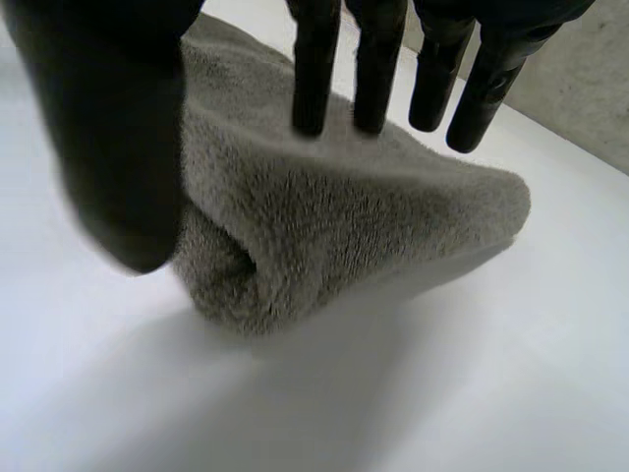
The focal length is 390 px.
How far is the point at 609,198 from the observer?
50.3 centimetres

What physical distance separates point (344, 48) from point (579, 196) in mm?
432

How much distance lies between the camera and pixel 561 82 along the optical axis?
610 mm

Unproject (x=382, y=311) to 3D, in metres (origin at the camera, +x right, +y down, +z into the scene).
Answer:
(0.056, 0.061, 0.301)

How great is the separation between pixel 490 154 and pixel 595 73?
23.5cm

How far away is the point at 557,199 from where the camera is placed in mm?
469

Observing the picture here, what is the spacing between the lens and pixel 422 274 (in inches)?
13.08

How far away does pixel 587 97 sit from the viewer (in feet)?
1.941

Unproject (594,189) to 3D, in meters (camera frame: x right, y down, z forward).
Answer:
(0.378, -0.058, 0.512)

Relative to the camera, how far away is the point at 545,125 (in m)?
0.639

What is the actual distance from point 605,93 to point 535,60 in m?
0.118

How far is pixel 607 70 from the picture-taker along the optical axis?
22.32 inches

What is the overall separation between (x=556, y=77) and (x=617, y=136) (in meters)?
0.129

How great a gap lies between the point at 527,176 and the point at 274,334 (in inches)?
15.90

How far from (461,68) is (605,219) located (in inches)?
15.29

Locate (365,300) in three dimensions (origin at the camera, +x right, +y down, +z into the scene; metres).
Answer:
(0.042, 0.053, 0.304)

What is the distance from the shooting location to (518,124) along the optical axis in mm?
613

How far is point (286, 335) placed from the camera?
10.78 inches
